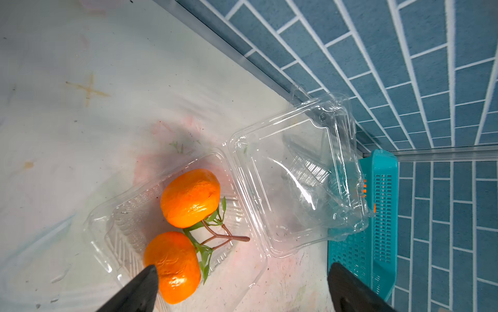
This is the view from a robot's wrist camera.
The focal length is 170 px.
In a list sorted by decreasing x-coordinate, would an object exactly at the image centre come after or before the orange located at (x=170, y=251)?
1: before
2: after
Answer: 1: before
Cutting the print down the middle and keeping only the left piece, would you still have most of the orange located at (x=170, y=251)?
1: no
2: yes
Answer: 2: yes
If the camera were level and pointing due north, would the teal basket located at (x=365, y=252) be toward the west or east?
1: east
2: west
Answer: 1: east
